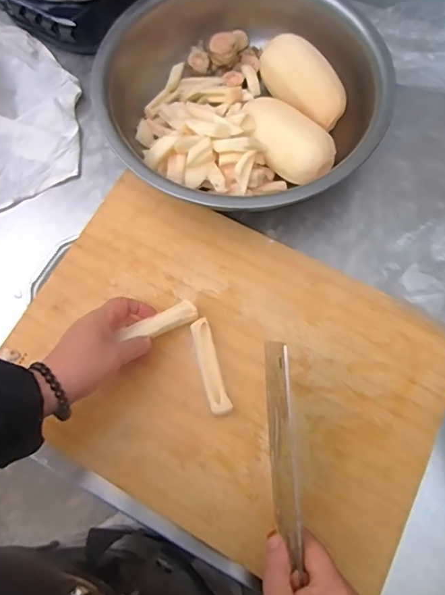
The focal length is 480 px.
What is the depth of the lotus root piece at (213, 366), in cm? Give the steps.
Edge pixels: (196, 320), (223, 415)
True span ≈ 10.9 cm
Apparent span = √((223 - 196)² + (415 - 320)²) = 99 px
Distance from the camera = focal length · true span / apparent span = 480 · 10.9 / 99 = 52.8 cm
